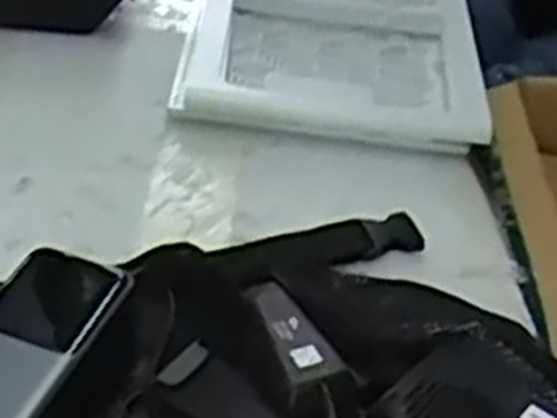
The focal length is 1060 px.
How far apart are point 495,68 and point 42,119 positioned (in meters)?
0.836

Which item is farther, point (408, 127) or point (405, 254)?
point (408, 127)

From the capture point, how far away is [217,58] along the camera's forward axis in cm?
74.1

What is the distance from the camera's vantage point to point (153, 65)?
78.4cm

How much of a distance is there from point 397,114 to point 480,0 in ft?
2.452

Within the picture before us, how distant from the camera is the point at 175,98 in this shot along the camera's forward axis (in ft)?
2.311

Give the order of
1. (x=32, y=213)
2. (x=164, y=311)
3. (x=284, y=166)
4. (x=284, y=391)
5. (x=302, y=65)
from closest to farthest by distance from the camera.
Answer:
(x=284, y=391) < (x=164, y=311) < (x=32, y=213) < (x=284, y=166) < (x=302, y=65)

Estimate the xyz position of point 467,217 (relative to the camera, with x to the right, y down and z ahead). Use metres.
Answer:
(0.119, 0.005, 0.667)

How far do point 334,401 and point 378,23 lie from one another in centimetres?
51.6

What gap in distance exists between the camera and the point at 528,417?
464mm

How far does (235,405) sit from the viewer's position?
42.8 centimetres

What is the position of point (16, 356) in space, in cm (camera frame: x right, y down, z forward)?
(-11.0, 6.2, 44.7)

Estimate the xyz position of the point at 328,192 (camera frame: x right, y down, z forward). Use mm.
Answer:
(32, -11, 679)

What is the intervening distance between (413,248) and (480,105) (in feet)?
0.509

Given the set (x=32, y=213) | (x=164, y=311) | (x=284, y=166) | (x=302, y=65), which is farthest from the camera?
(x=302, y=65)

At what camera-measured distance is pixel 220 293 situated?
19.99 inches

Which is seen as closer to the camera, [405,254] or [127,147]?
[405,254]

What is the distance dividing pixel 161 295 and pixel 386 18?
16.94 inches

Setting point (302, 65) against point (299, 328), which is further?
point (302, 65)

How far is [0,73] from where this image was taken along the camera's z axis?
2.427ft

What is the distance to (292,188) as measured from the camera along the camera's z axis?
68.6cm

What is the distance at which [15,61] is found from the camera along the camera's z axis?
0.756m

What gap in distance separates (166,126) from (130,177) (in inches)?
2.09
